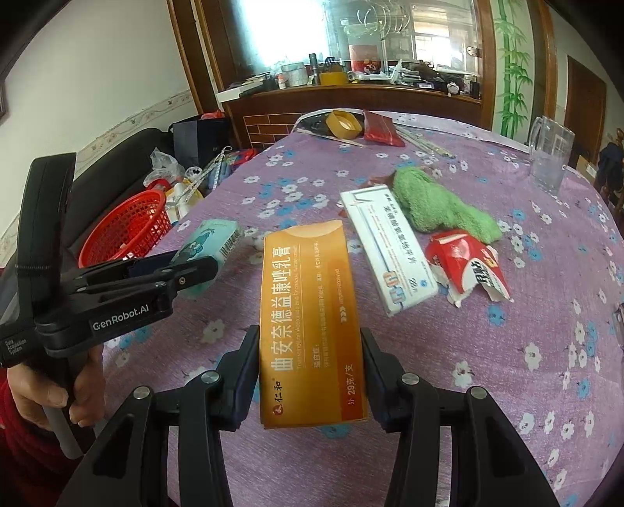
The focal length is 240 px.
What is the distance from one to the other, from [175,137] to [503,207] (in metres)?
1.311

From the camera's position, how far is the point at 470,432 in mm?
48

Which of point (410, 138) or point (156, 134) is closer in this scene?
point (410, 138)

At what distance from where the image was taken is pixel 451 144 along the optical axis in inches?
15.97

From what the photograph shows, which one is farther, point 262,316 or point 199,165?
point 199,165

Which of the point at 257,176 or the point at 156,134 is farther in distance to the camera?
the point at 156,134

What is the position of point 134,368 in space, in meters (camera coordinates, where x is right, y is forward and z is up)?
(-0.174, 0.179, -0.099)

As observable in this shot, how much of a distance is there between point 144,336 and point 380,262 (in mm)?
245

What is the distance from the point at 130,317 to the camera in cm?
9.5

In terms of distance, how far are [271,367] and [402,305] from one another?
121 mm

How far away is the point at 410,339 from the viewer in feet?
0.552

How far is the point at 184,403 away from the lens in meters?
0.061

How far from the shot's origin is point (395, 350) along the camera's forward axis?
166 millimetres

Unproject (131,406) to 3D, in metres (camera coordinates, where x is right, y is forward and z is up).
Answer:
(-0.059, 0.053, -0.046)

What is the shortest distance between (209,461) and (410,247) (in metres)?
0.195

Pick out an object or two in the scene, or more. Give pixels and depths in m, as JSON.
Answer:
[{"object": "orange box", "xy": [308, 308], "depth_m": 0.110}, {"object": "green towel", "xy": [437, 203], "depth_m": 0.205}, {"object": "torn red wrapper", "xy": [468, 265], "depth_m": 0.166}, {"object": "white box", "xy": [386, 250], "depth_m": 0.186}]

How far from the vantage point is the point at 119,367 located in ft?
0.588

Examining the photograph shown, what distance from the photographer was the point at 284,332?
0.105 metres
